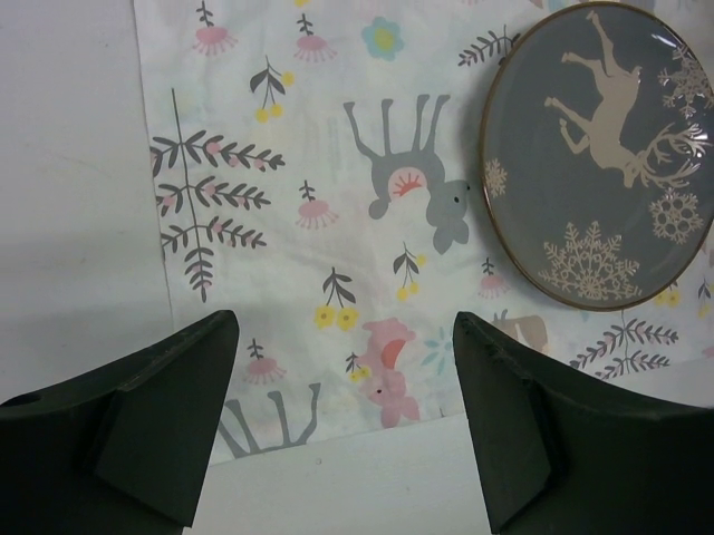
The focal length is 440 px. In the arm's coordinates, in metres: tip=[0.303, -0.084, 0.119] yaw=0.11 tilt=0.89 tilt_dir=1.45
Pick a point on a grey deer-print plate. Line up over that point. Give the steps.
Grey deer-print plate: at (596, 147)
Where the gripper would land: (295, 295)
Error right in the image ≈ 0.216 m
Error up in the image ≈ 0.103 m
Image right, in the arm's axes = (cos(yaw), sin(yaw)) = (cos(0.11), sin(0.11)) = (0.994, 0.110)
Image up, in the arm's axes = (-sin(yaw), cos(yaw)) = (-0.110, 0.994)
Move = error right × image right + error up × image up = 0.216 × (0.994, 0.110) + 0.103 × (-0.110, 0.994) = (0.203, 0.126) m
Goal = tip + move = (0.303, -0.084) + (0.203, 0.126) = (0.506, 0.042) m
Length of the move = √(0.203² + 0.126²) = 0.239 m
Already lined up (within 0.02 m)? 0.239 ≥ 0.02, so no
